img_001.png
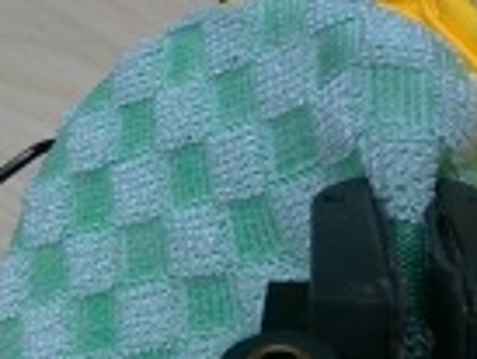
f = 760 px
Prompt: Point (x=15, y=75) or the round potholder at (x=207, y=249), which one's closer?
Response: The round potholder at (x=207, y=249).

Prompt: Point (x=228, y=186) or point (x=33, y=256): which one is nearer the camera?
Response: Point (x=228, y=186).

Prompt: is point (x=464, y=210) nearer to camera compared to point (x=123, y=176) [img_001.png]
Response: Yes.

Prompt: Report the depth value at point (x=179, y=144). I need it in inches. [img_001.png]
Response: ~5.9 in.

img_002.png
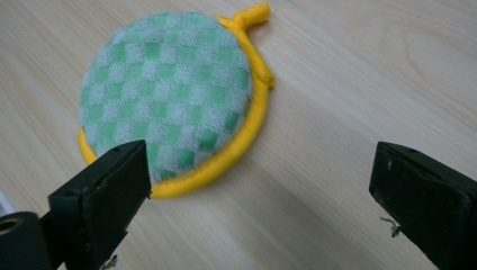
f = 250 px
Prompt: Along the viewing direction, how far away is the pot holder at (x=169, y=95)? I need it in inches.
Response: ~5.3 in.

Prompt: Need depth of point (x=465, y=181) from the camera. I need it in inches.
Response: ~2.4 in.

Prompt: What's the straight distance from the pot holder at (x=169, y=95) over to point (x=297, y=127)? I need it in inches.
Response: ~3.0 in.

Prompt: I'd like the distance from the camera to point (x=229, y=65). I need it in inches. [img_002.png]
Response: ~5.4 in.

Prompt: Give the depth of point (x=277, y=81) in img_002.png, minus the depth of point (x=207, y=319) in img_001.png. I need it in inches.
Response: 1.1 in.

